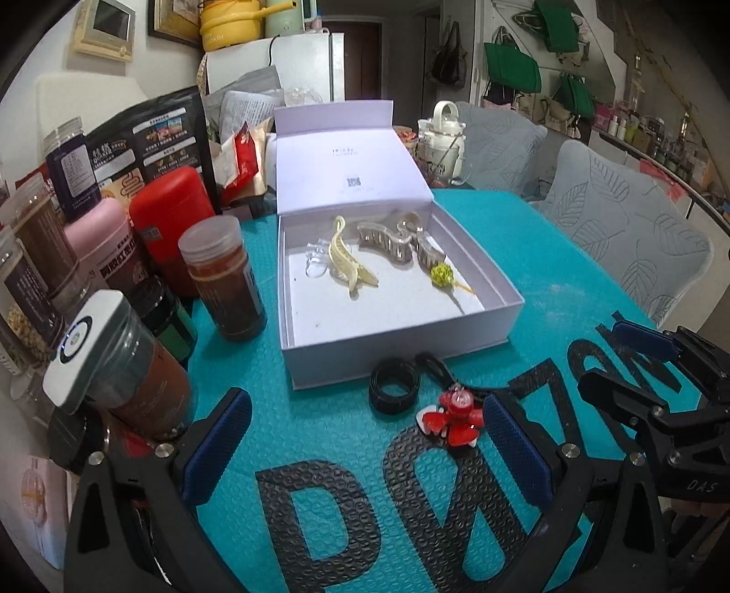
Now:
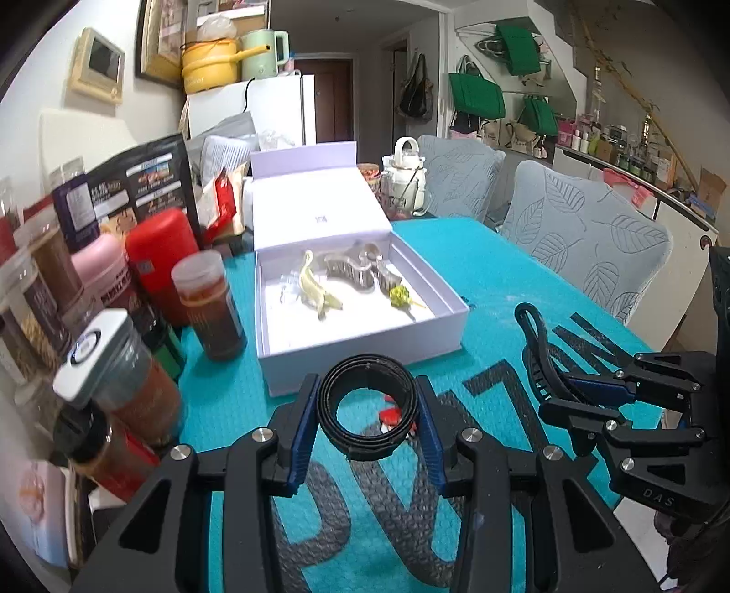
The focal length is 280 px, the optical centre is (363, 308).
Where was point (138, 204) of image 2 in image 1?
[146, 163]
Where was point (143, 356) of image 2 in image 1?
[144, 343]
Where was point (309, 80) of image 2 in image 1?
[339, 37]
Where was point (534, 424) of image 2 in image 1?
[574, 435]
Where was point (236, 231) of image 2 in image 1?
[257, 191]
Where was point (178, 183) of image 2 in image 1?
[192, 139]
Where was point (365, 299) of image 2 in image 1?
[402, 275]
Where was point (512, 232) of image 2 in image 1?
[552, 213]
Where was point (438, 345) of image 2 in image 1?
[485, 338]
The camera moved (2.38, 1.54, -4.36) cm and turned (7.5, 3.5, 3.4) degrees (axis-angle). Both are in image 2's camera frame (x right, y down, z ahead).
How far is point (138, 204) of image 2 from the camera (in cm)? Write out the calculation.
Same point in image 1: (146, 163)
Lens distortion: too large to triangulate
Depth by eye: about 30.1 cm
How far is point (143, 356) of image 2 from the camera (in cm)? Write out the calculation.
Same point in image 1: (144, 343)
Lens distortion: too large to triangulate
Depth by eye: about 18.9 cm
